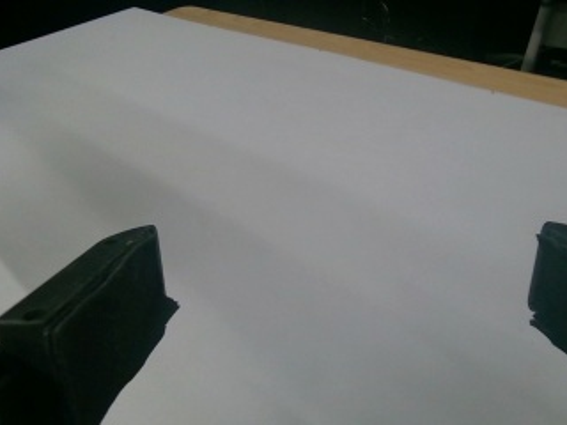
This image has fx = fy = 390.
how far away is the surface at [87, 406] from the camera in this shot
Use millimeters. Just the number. 66
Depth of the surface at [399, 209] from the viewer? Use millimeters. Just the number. 246
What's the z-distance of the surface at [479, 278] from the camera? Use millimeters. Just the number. 201
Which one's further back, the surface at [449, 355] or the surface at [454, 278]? surface at [454, 278]
